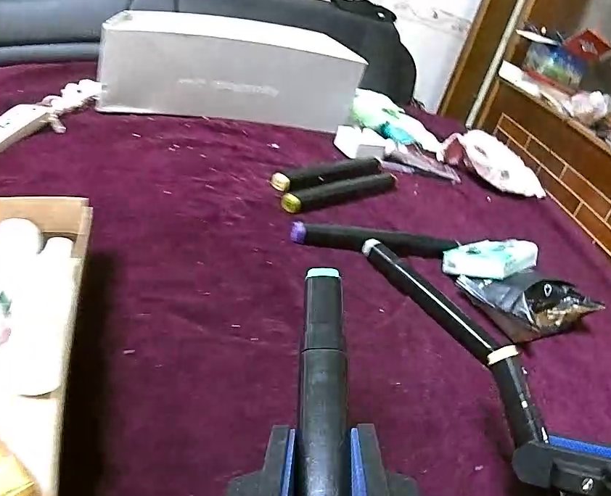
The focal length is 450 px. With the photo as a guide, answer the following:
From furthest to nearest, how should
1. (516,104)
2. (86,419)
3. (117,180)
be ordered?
(516,104) > (117,180) > (86,419)

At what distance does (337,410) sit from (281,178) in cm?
28.5

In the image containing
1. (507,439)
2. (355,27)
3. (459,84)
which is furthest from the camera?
(459,84)

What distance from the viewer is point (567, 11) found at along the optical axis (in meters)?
1.23

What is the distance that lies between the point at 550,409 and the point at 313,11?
1539 millimetres

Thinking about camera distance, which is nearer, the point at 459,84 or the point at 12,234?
the point at 12,234

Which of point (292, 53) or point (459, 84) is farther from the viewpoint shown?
point (459, 84)

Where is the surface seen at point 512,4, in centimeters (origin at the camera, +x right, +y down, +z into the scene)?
(78.3, -99.6, 142.7)

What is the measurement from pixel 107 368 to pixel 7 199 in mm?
123

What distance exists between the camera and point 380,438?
0.664ft

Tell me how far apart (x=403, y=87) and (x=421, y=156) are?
1.19 meters

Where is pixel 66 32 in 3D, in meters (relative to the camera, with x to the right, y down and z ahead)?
(-0.748, -0.723, 1.155)

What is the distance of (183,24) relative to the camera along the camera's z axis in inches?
21.65

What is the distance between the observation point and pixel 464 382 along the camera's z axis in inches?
9.79

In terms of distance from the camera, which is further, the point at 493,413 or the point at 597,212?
the point at 597,212

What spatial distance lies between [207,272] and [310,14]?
1444 millimetres

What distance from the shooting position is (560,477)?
0.462 feet

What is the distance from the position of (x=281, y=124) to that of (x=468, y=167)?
9.78 inches

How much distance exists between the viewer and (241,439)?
0.18 meters

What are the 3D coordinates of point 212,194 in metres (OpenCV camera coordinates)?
(-0.074, -0.044, 0.351)

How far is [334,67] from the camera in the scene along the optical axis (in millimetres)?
469

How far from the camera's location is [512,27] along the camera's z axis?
4.738 feet

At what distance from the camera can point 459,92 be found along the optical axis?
1.65 metres
